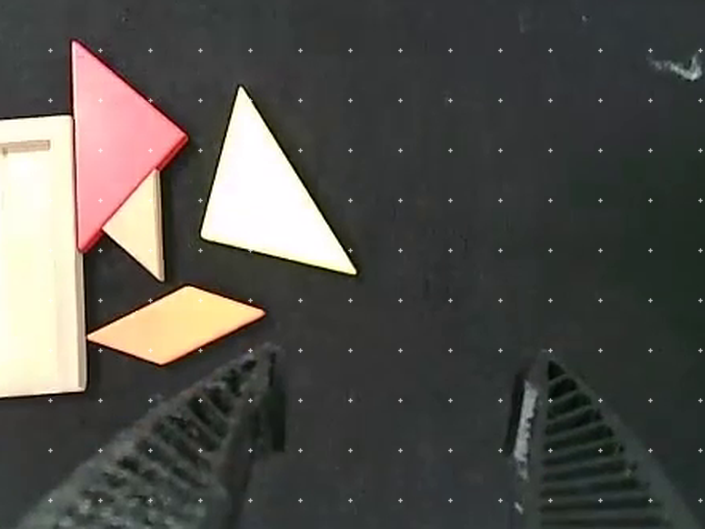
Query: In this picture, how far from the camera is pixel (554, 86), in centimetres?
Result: 30.3
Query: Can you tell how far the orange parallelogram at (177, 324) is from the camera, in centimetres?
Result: 30.3
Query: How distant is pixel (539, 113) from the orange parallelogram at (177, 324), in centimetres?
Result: 17.5
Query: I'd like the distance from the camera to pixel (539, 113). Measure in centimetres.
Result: 30.3
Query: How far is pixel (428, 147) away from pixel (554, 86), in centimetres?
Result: 5.8
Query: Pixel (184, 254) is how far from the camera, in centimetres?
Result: 30.5
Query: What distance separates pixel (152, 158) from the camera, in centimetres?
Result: 30.4
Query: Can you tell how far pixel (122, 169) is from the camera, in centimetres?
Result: 30.4
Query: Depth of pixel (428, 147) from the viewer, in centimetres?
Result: 30.3
